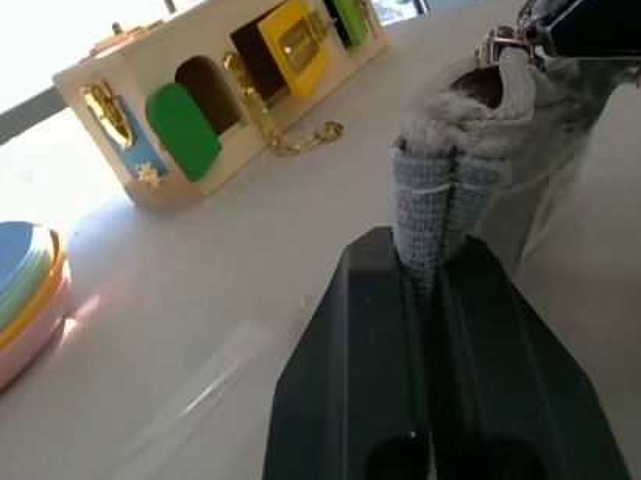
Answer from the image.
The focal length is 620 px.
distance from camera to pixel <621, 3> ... 7.6 cm
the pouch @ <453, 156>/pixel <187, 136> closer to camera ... The pouch @ <453, 156>
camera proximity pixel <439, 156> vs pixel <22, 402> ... Pixel <439, 156>
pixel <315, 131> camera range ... 48.3 cm
